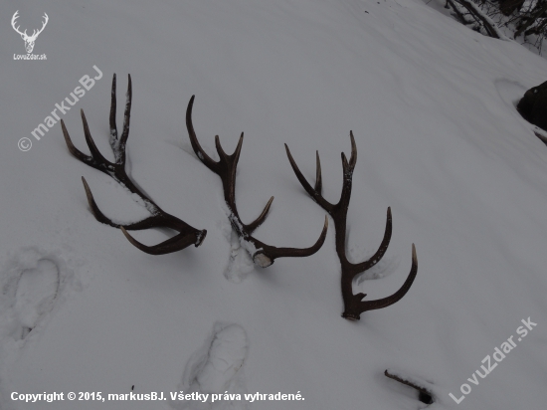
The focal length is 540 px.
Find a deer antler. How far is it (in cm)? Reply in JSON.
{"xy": [340, 229], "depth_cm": 226.4}
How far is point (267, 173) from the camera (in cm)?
242.0
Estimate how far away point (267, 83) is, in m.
2.83
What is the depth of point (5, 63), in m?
2.25
